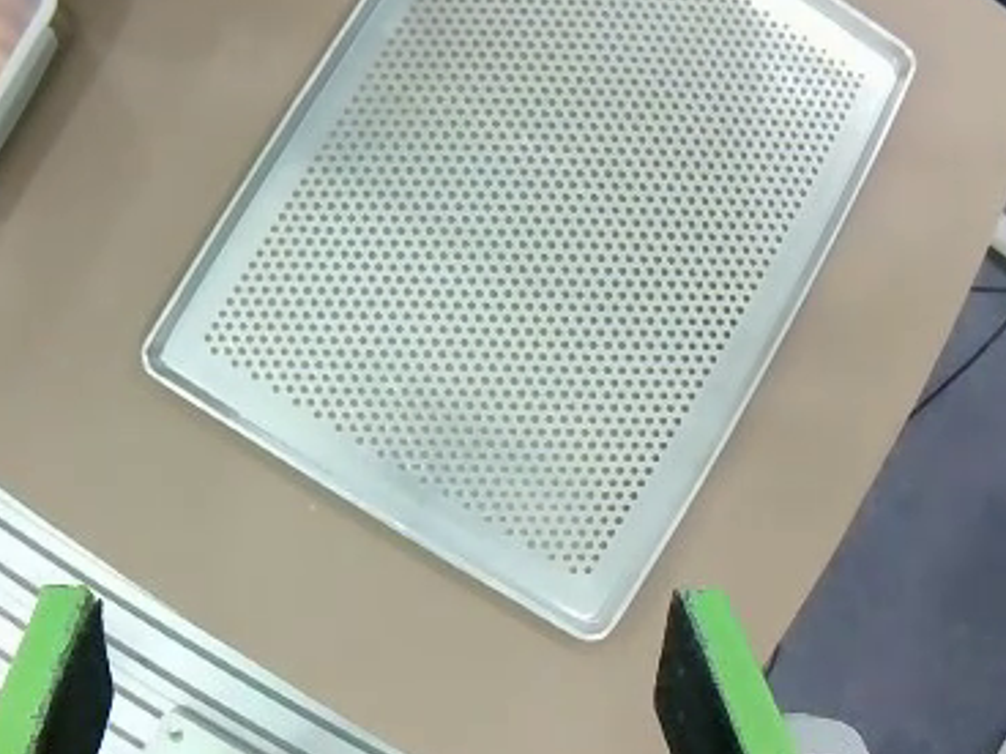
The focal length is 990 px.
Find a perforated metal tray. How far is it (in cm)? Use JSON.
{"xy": [498, 285], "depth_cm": 55.1}
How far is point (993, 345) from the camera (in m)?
1.391
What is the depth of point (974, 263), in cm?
53.7
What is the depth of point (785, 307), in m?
0.538
